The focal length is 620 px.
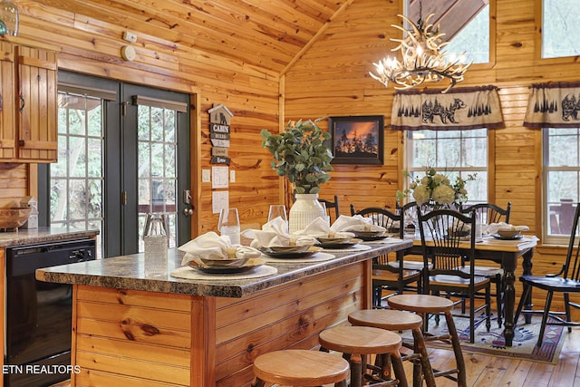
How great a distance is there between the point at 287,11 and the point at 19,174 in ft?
10.9

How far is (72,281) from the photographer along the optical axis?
2.04 m

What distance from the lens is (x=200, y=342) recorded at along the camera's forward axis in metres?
2.00

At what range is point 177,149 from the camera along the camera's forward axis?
19.0ft

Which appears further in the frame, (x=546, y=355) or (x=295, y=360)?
(x=546, y=355)

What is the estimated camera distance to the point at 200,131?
5980 mm

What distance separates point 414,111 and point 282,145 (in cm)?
401

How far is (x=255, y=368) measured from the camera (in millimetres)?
2023

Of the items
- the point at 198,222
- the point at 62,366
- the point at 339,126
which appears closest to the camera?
the point at 62,366

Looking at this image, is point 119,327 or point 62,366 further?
point 62,366

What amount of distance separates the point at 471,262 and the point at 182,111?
2.94 m

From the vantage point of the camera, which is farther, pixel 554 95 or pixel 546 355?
pixel 554 95

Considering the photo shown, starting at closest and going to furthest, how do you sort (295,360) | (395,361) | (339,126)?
(295,360) → (395,361) → (339,126)

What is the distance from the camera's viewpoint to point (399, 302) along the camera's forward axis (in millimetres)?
3090

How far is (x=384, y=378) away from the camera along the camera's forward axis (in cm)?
275

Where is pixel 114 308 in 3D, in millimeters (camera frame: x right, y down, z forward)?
(-612, 402, 2156)

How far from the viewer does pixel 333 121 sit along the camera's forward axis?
706 cm

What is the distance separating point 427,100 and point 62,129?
3799 millimetres

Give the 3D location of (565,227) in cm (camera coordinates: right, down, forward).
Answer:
(275, 34, 618)

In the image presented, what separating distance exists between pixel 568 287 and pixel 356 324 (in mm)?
2570

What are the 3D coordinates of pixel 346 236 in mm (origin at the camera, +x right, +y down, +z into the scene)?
(257, 193, 2797)

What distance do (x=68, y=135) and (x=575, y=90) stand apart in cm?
464

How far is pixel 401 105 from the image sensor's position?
6.71 meters
